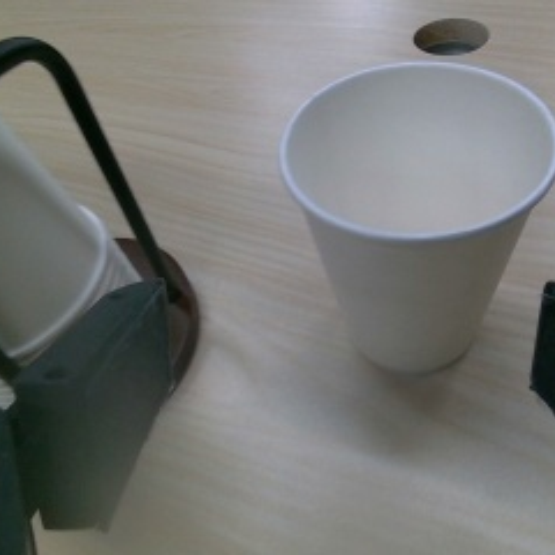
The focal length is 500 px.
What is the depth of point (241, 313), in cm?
22.0
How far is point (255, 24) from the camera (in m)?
0.39
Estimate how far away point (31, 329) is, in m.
0.15
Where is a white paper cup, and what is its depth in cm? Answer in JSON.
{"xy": [422, 144], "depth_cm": 17.6}
